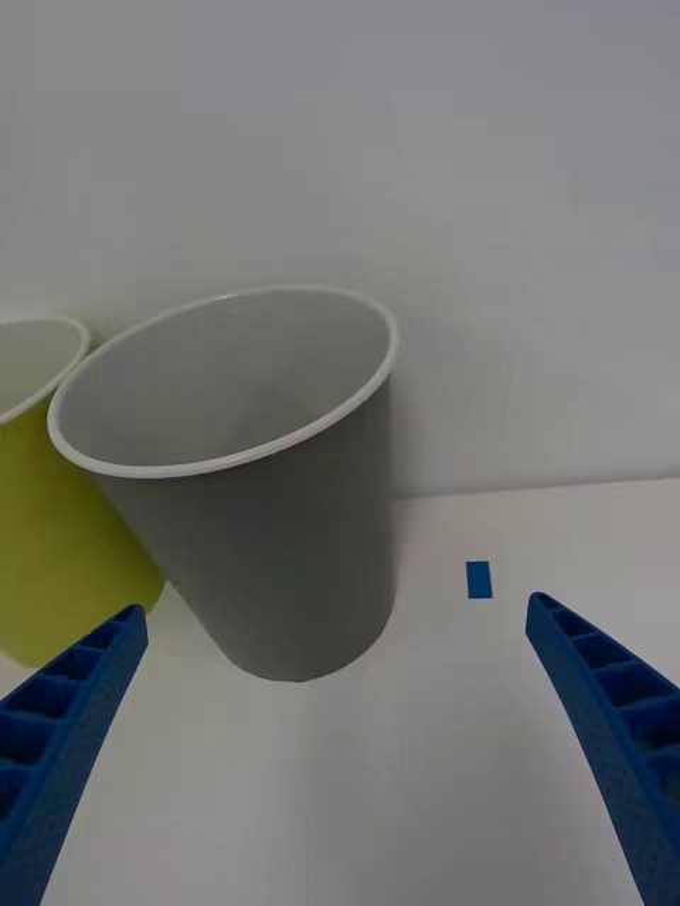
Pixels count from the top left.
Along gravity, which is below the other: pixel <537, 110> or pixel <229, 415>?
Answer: Pixel <229, 415>
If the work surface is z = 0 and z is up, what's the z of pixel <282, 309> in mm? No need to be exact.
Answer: 224 mm
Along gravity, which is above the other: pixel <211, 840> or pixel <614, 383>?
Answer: Pixel <614, 383>
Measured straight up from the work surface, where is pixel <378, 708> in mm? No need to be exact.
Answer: 0 mm
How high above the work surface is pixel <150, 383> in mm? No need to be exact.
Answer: 199 mm
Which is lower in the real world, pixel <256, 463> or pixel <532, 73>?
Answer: Pixel <256, 463>
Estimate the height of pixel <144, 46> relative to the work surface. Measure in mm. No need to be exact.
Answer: 391 mm
